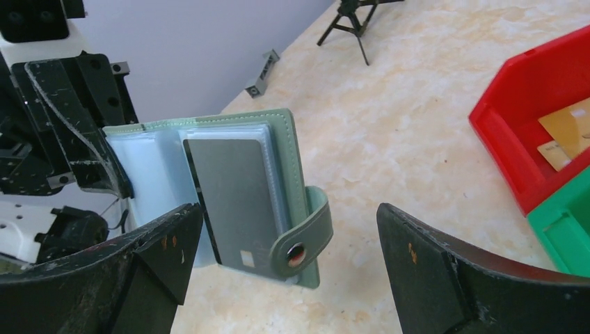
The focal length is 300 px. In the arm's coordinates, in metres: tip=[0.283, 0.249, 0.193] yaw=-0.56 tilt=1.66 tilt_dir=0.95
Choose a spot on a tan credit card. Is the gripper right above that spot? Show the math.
Tan credit card: at (566, 123)
Where the gripper would land: (295, 219)
Offset right in the picture ≈ 0.195 m
Offset up in the picture ≈ 0.126 m
Picture right, in the arm's axes = (cos(yaw), sin(yaw)) = (cos(-0.56), sin(-0.56)) = (0.847, -0.531)
Picture up, in the arm's axes = (-sin(yaw), cos(yaw)) = (0.531, 0.847)
Move = offset right × picture right + offset up × picture up = 0.195 × (0.847, -0.531) + 0.126 × (0.531, 0.847) = (0.232, 0.003) m
New position = tip + move = (0.283, 0.249) + (0.232, 0.003) = (0.515, 0.252) m
Length of the move = √(0.232² + 0.003²) = 0.232 m
Lined up (within 0.02 m)? 0.232 ≥ 0.02, so no
